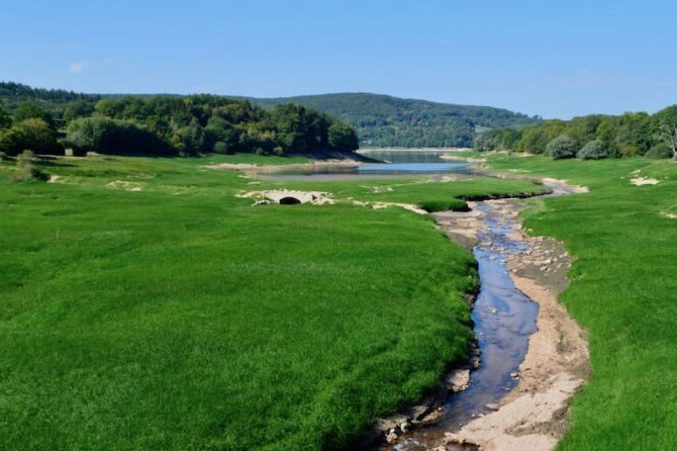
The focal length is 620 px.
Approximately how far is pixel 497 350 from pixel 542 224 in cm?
3717

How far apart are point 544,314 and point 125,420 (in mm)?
24100

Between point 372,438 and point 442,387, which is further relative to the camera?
point 442,387

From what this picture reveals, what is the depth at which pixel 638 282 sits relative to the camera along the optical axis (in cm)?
3527

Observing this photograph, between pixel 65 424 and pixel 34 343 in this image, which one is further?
pixel 34 343

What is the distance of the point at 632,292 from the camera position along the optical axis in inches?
1310

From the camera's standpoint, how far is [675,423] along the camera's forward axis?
60.3 ft

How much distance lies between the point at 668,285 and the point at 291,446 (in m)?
25.2

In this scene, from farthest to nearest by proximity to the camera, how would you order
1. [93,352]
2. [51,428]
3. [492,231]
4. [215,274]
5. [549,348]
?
[492,231]
[215,274]
[549,348]
[93,352]
[51,428]

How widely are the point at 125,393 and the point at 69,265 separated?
69.0ft

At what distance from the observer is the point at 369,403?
21.4m

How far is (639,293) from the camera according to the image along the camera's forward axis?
3292cm

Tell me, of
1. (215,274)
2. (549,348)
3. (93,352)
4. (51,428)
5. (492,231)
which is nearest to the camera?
(51,428)

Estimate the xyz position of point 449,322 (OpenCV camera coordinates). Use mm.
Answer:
(5401, 4729, 30259)

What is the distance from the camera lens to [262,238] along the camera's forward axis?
162ft

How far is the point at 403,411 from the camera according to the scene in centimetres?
2182

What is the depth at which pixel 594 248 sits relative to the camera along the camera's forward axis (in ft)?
156

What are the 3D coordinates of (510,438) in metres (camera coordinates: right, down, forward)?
(5.58, 6.91, 19.96)

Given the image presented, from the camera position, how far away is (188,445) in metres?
17.5

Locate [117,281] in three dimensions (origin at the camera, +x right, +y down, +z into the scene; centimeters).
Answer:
(-1199, 307, 3382)

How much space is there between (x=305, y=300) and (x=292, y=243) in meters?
16.6

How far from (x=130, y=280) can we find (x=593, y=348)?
78.0ft
